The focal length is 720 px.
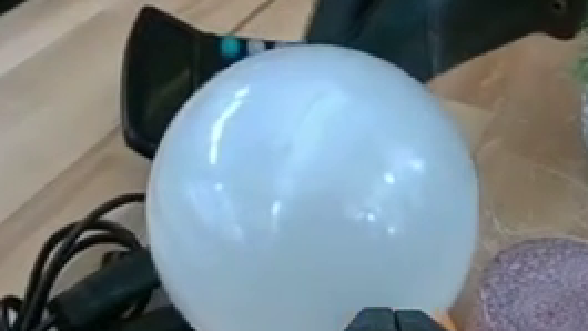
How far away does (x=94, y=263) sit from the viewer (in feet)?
0.938

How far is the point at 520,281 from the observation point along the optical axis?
231 millimetres

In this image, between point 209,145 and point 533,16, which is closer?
point 209,145

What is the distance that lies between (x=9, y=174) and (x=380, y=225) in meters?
0.261

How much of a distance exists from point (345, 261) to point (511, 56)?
13.34 inches

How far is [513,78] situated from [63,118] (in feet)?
0.794

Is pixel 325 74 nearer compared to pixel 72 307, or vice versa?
pixel 325 74

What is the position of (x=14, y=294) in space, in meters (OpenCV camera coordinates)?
(-0.107, 0.050, 0.274)

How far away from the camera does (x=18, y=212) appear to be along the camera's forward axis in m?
0.310

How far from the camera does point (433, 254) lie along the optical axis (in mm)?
117

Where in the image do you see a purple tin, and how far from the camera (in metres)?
(571,325), 0.216 metres

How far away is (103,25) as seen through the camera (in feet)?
1.459

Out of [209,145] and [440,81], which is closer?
[209,145]

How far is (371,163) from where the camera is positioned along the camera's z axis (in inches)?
4.53

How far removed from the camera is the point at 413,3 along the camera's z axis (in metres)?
0.153

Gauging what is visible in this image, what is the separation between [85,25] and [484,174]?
0.258 m

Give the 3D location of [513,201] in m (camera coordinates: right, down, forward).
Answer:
(0.099, 0.016, 0.321)

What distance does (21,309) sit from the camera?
244 millimetres
